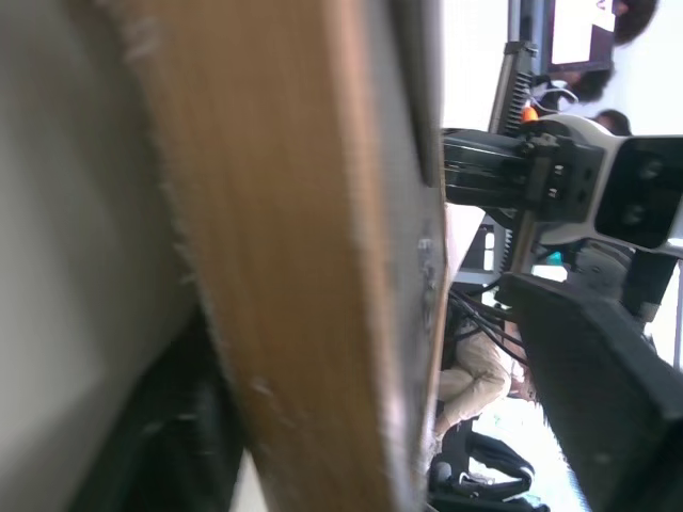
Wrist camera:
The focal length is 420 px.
Question: Identify whichever of point <530, 337> and point <173, 74> lies farther from the camera.
Answer: It would be point <530, 337>.

Question: Estimate the camera's range to point <519, 276>. Roughly is fine.
Answer: That's 4 inches.

Question: what depth is point <522, 306> at
Roughly is fine.
Answer: 4 inches, roughly.

Question: please estimate depth for point <224, 488>
Roughly is fine.
Answer: 3 inches or so.

Question: So how far away from us is point <543, 171> in this picture? Roughly is fine.
Answer: Somewhere near 7 inches.

Question: Can you estimate how far point <530, 337> is from point <646, 365>? Roughly is fine.
Answer: I'd say 1 inch.

Question: Is point <646, 365> in excess of 1 inch from the lens?
Answer: yes

